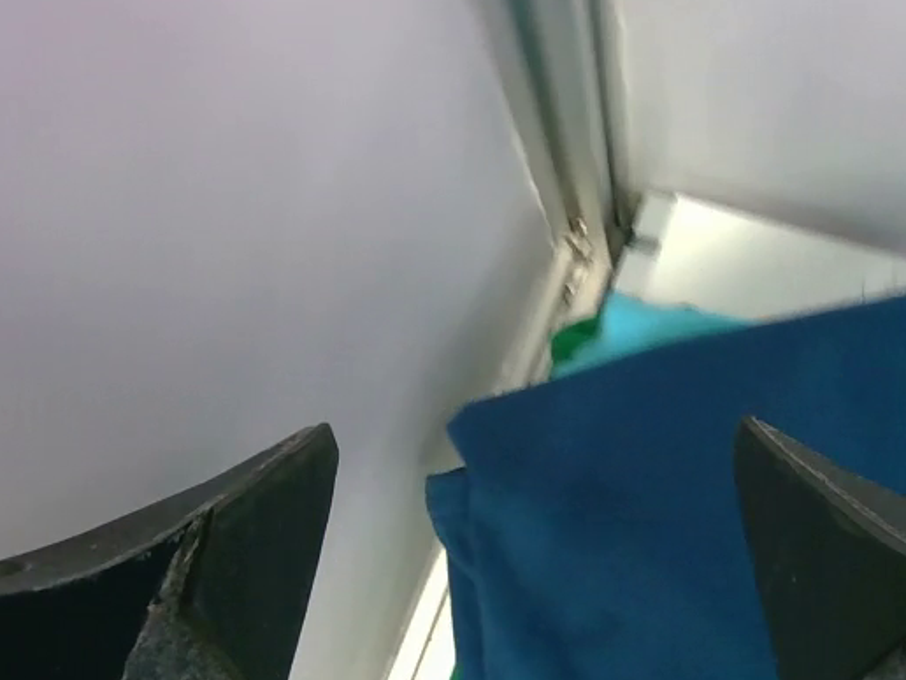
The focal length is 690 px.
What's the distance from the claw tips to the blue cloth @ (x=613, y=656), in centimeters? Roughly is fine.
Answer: approximately 10 cm
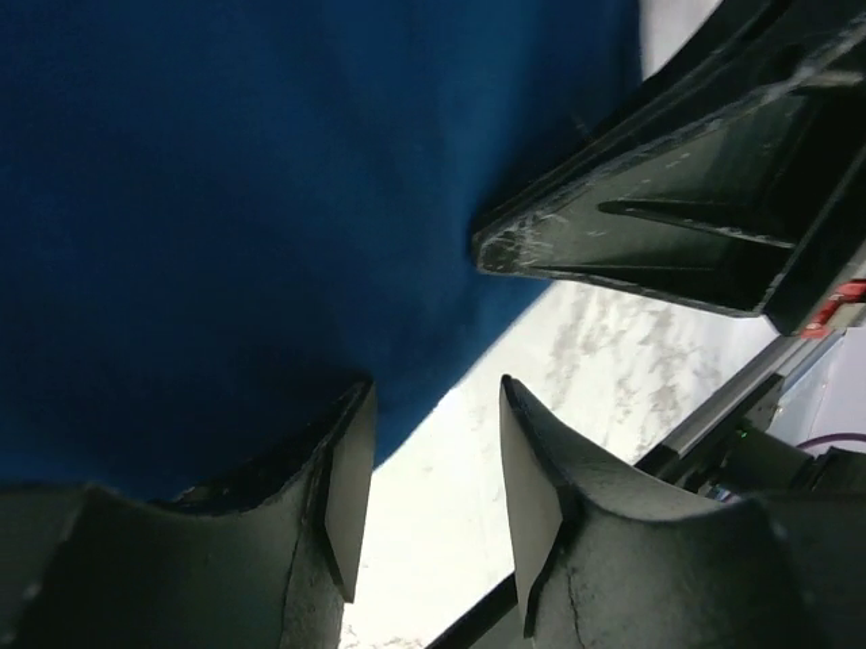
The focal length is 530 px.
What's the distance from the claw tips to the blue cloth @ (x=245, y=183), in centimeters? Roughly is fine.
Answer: approximately 7 cm
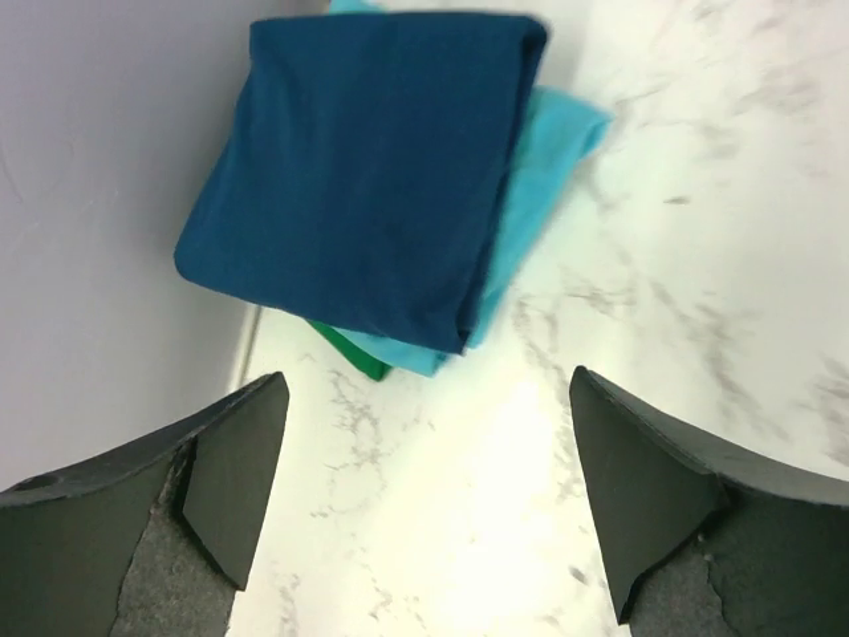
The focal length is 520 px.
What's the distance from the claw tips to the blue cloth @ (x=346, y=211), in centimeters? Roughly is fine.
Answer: approximately 19 cm
